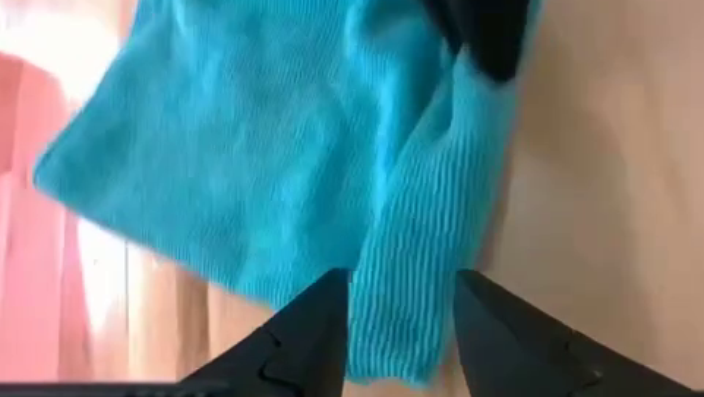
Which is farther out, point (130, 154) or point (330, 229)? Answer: point (130, 154)
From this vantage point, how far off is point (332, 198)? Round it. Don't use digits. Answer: eighteen centimetres
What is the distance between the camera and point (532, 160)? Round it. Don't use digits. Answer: seventeen centimetres
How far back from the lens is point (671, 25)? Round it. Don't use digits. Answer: sixteen centimetres
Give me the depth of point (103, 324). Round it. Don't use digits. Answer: twenty-two centimetres
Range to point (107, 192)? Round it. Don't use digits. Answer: twenty-three centimetres
